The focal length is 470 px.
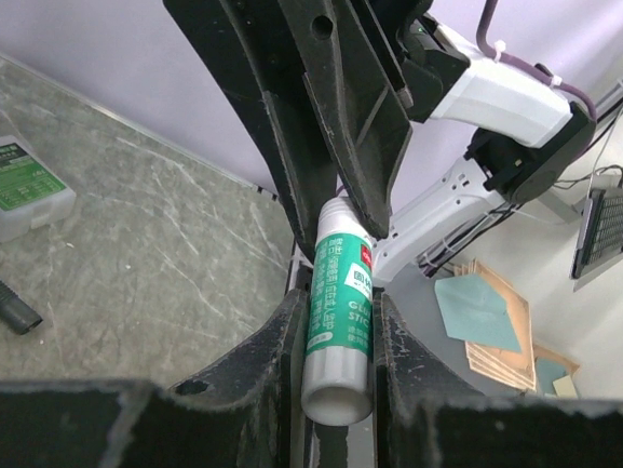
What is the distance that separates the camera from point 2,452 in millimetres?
35

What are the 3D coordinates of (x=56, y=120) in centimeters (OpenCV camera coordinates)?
(-35.6, -15.9, 70.1)

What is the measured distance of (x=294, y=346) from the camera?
97 millimetres

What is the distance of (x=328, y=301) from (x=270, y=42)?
119 mm

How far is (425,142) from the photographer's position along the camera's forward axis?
80.3 centimetres

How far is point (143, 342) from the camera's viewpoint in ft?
1.81

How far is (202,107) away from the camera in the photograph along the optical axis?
803 mm

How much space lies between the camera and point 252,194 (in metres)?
0.83

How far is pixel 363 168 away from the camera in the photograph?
17.7cm

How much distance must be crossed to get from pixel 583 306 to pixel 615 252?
0.59 metres

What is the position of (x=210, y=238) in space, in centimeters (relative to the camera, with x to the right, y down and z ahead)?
(-14.7, 0.7, 71.0)

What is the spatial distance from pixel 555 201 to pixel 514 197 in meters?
0.45

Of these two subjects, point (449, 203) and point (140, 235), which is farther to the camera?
point (140, 235)

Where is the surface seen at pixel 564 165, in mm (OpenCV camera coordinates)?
(272, -74, 474)

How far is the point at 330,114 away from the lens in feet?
0.56

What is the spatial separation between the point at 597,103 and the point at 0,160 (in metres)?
0.84

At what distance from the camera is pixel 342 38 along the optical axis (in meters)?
0.19

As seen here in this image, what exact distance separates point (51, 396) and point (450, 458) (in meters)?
0.03

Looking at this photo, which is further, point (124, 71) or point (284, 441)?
point (124, 71)

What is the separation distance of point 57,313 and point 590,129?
1.917 ft

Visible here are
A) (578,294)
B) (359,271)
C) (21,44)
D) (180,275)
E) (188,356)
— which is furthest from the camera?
(578,294)

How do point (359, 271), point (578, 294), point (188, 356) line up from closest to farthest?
point (359, 271) → point (188, 356) → point (578, 294)

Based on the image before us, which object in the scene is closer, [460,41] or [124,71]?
[460,41]
